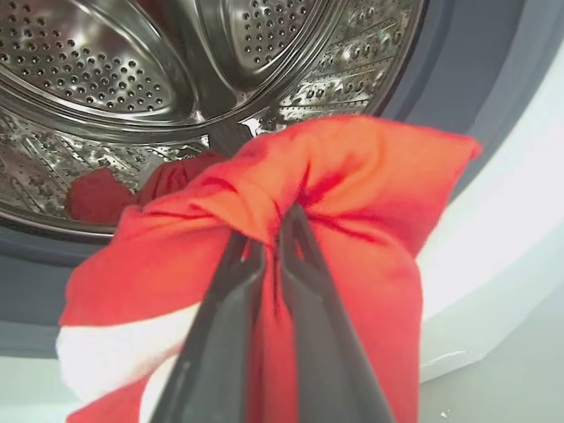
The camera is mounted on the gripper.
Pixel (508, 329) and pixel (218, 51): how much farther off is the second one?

About 9.7 cm.

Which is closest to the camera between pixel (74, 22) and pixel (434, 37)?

The closer one is pixel (434, 37).

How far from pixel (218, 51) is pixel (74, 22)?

That's roughly 18.0 cm.

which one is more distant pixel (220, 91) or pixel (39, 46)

Pixel (220, 91) sits farther back.

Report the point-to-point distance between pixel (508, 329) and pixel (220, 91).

48.3 cm

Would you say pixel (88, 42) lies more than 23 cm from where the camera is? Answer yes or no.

Yes

